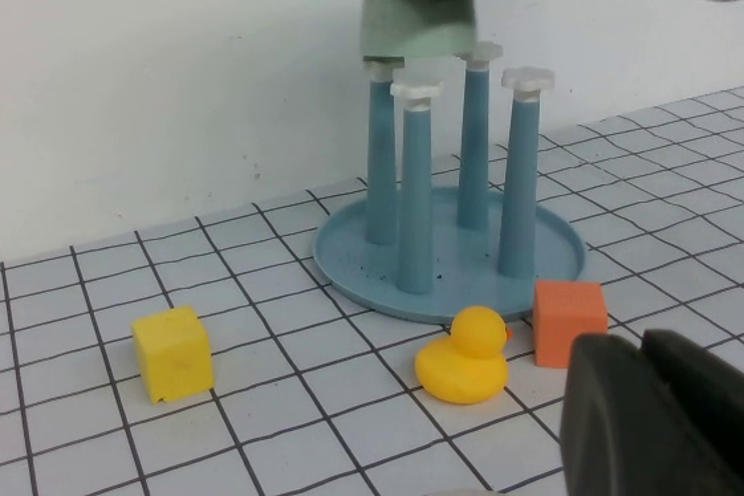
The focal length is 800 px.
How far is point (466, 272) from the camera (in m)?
0.543
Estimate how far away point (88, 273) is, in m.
0.559
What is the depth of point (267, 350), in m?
0.472
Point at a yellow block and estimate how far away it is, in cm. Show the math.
Location: (170, 340)
Edges: (161, 313), (186, 396)
Apparent size = √((186 − 161)² + (396 − 313)²) = 87 px
Real size ≈ 4.6 cm
Distance from the camera = focal length × real size / apparent size = 800 × 4.6 / 87 = 42.3 cm
